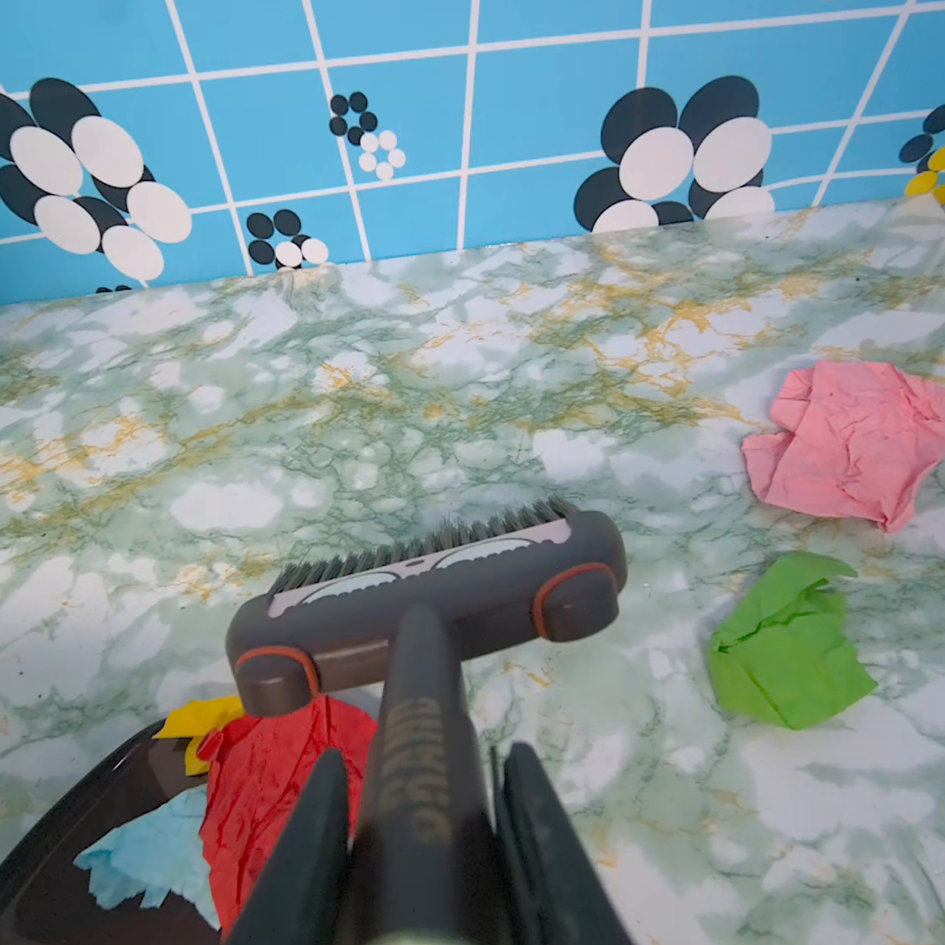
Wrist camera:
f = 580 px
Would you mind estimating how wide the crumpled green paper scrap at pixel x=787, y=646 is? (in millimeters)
About 66 millimeters.

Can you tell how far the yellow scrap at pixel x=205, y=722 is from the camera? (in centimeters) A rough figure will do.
About 32 centimeters.

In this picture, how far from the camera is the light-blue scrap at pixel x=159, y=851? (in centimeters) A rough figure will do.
About 7 centimeters.

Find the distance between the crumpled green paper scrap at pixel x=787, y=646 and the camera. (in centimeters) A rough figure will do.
About 29 centimeters.

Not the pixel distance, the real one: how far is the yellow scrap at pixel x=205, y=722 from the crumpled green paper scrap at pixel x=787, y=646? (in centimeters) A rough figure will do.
About 30 centimeters.

